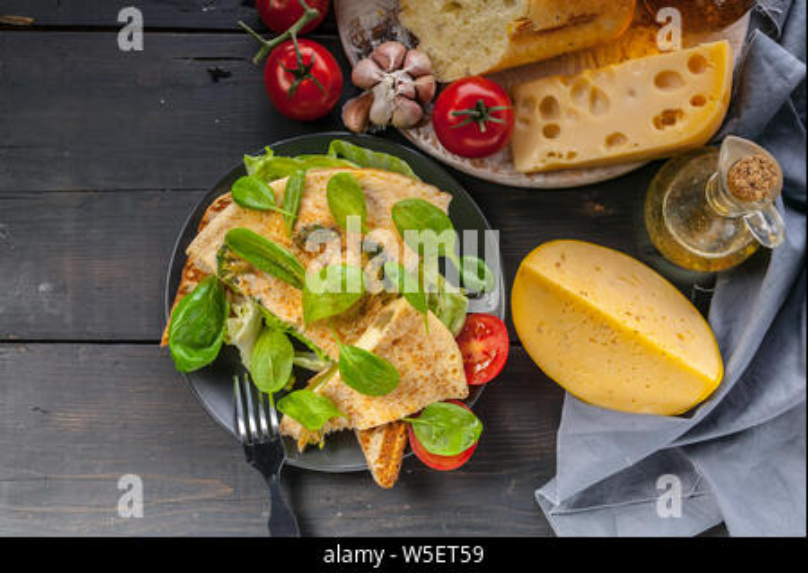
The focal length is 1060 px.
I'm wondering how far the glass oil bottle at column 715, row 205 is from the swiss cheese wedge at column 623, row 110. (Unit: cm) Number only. 8.8
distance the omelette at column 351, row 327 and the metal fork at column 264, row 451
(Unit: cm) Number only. 10.7
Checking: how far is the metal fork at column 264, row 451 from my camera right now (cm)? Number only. 72.6
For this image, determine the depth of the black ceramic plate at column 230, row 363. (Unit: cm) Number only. 72.5
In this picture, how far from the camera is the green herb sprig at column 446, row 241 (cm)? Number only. 68.7
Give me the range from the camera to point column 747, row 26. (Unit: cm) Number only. 71.9
